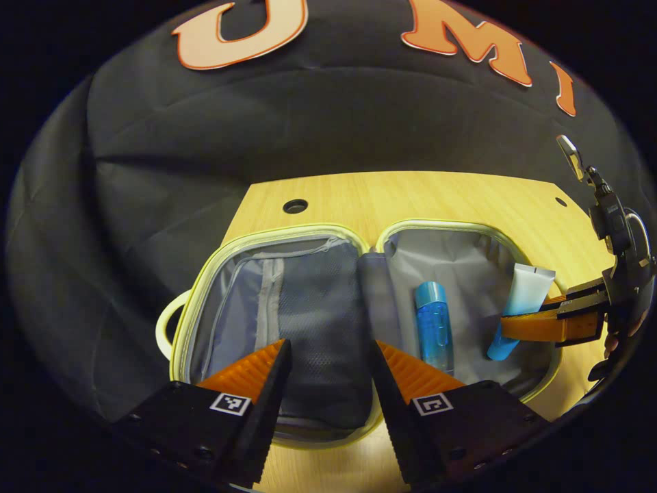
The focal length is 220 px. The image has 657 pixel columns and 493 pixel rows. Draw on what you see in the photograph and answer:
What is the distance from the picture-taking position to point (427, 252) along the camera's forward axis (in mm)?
344

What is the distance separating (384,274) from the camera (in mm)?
256

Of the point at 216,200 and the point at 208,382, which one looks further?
the point at 216,200

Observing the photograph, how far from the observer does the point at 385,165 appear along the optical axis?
53.7 cm

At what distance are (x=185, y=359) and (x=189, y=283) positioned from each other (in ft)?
1.815

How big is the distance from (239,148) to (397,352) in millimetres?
568

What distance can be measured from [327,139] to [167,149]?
431 mm

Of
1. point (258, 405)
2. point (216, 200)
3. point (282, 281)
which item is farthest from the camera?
point (216, 200)

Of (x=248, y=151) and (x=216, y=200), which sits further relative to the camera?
(x=216, y=200)

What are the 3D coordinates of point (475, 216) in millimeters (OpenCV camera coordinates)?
(353, -84, 439)

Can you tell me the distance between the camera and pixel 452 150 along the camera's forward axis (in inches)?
18.70

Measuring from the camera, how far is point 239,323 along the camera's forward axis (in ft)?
0.837

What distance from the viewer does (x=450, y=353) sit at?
0.214 meters

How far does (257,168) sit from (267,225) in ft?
0.691

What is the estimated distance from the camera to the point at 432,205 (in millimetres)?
476

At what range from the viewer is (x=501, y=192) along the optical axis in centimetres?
49.6

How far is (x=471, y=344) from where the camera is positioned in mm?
219

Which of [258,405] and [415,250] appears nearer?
[258,405]

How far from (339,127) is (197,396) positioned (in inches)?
21.24

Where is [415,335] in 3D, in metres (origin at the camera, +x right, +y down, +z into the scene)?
(0.113, 0.131, 0.246)

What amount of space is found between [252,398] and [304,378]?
0.146 metres

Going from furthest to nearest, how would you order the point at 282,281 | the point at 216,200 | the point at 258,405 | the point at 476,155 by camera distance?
the point at 216,200, the point at 476,155, the point at 282,281, the point at 258,405

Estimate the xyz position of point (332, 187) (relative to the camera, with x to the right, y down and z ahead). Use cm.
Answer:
(1.0, -17.6, 56.0)
